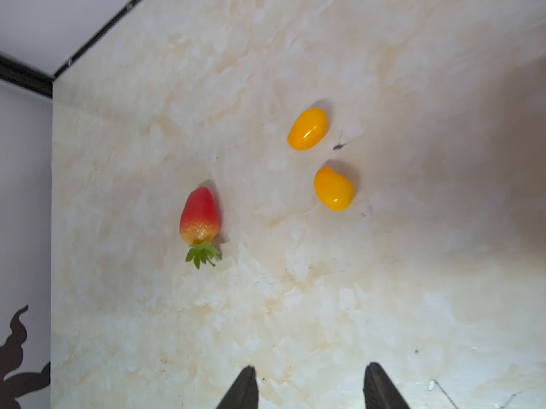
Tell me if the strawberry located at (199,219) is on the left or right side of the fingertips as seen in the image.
left
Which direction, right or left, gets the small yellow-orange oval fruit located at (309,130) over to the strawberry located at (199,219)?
left
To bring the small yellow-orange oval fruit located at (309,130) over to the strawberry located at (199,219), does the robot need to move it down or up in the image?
down
